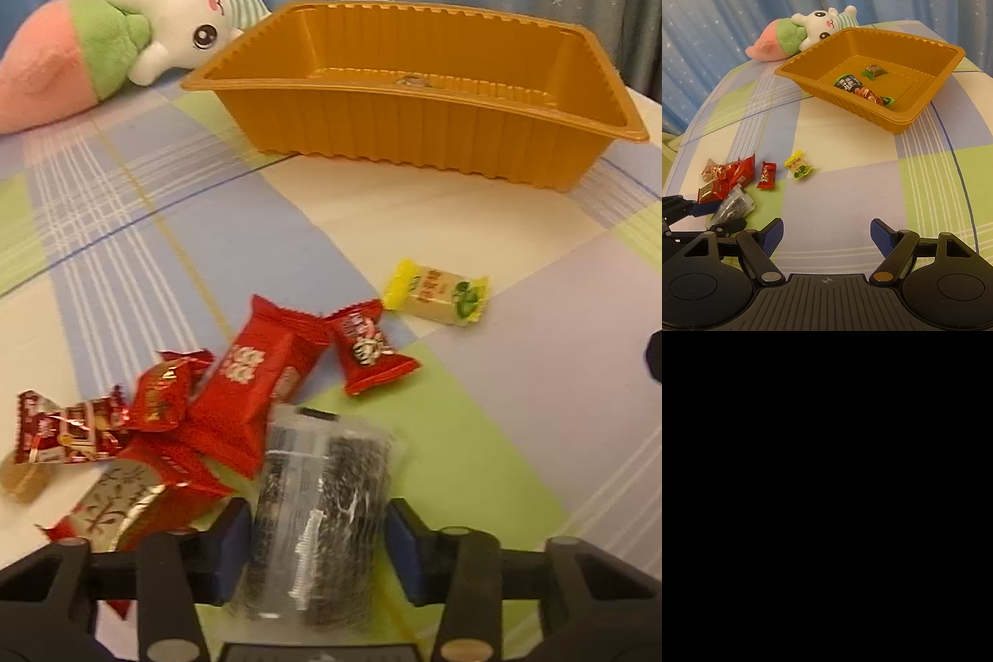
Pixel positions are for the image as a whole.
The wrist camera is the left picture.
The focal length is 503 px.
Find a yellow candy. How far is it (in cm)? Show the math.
Position in the image: (435, 292)
Edges: (387, 282), (485, 306)
Apparent size = sqrt((485 - 387)^2 + (306 - 282)^2) = 101 px
Real size: about 4.6 cm
Distance from the camera = focal length * real size / apparent size = 503 * 4.6 / 101 = 22.9 cm
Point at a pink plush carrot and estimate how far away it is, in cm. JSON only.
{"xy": [32, 76], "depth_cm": 32.9}
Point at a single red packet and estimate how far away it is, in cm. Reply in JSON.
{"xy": [368, 345], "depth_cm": 19.4}
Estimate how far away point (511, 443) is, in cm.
18.2
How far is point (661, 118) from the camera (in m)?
0.331
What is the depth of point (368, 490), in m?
0.151
